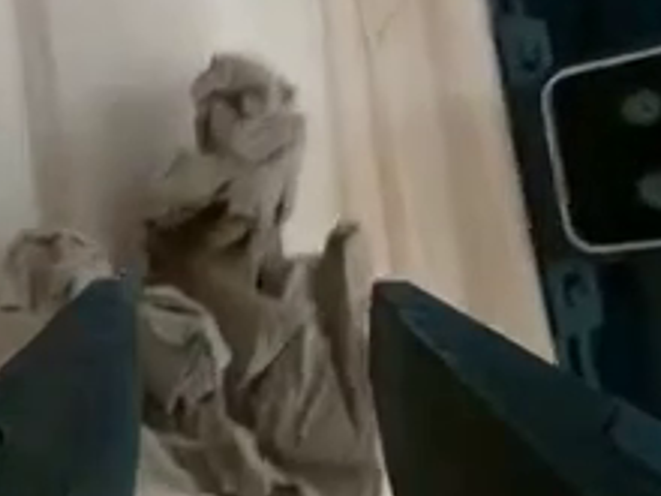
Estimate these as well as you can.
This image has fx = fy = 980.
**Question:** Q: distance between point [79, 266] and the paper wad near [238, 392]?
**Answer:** 2.8 cm

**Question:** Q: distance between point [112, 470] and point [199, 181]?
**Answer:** 6.6 cm

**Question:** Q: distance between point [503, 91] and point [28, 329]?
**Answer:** 15.1 cm

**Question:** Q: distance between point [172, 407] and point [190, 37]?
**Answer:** 6.7 cm

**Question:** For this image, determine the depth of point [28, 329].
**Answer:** 13.2 cm

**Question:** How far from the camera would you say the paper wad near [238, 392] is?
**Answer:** 13.3 cm

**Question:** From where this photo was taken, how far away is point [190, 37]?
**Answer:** 16.4 cm

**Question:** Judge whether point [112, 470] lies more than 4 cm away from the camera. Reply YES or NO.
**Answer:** YES

